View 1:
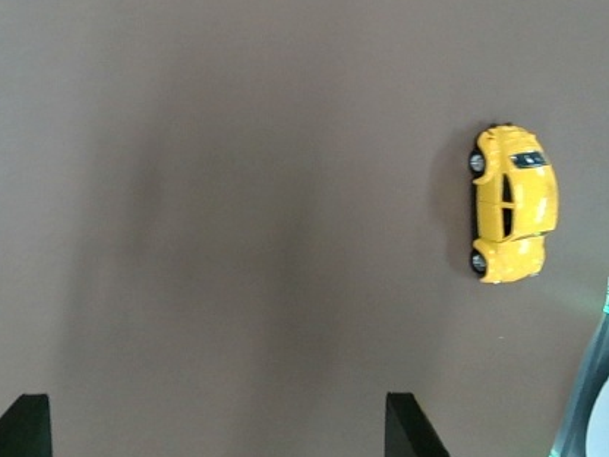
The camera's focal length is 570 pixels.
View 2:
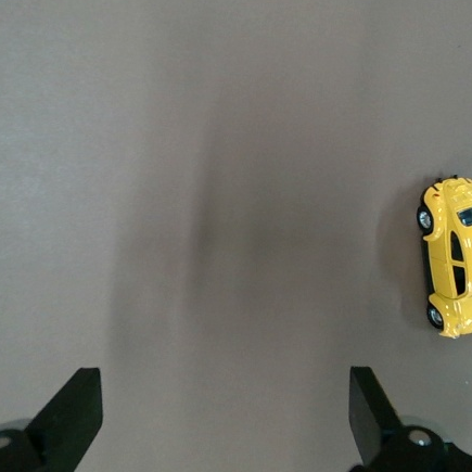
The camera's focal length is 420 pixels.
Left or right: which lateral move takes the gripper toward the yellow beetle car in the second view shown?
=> Right
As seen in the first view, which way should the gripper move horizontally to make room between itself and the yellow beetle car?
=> Left
